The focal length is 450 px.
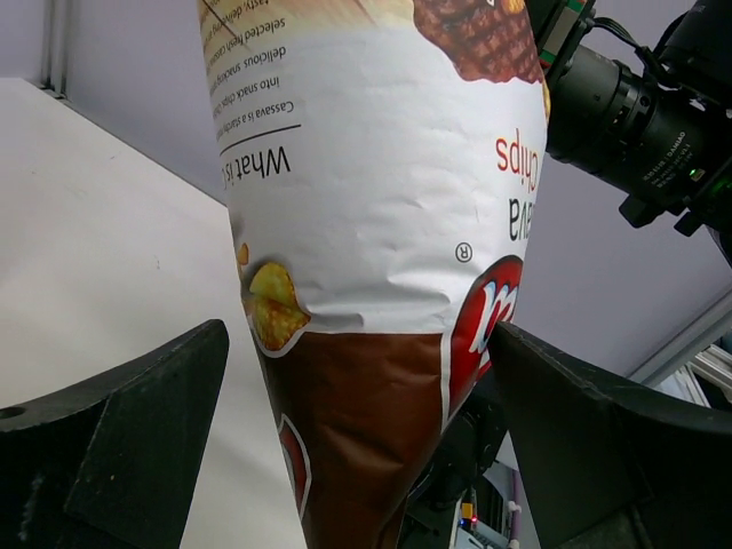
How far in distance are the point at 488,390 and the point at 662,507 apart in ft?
0.947

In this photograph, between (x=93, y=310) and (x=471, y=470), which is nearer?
(x=471, y=470)

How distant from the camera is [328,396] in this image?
12.2cm

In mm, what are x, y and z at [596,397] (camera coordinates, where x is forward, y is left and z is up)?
(86, -45, -23)

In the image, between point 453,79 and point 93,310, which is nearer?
point 453,79

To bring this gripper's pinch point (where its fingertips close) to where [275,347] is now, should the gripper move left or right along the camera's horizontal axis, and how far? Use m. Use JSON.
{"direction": "left", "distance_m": 0.025}

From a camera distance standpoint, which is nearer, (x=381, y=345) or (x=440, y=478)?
(x=381, y=345)

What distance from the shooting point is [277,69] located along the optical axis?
115mm

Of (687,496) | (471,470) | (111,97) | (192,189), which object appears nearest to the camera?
(687,496)

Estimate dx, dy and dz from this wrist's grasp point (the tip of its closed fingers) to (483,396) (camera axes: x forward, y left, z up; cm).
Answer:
(19.1, -9.0, -7.1)

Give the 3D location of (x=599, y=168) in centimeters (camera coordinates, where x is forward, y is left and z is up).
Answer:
(25.8, -13.6, 6.4)

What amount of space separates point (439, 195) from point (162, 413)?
3.49 inches

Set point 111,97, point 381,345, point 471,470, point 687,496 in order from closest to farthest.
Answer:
point 687,496 → point 381,345 → point 471,470 → point 111,97

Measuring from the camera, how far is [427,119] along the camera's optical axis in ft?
0.385

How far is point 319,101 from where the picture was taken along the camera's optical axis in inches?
4.46

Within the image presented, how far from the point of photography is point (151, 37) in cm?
65.3

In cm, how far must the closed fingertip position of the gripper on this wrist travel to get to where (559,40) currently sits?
16.8

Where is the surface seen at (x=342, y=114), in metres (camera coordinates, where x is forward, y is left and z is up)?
(0.113, 0.006, 0.042)

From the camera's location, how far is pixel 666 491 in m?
0.066

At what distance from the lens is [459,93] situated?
12.0 centimetres

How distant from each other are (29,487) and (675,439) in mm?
93

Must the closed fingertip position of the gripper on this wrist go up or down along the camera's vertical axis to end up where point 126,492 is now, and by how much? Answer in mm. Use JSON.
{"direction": "down", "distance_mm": 23}

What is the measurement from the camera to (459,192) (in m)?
0.125

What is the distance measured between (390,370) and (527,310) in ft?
1.941

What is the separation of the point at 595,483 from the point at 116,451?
9.2 cm

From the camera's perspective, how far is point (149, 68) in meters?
0.675

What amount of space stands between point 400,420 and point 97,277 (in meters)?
0.440
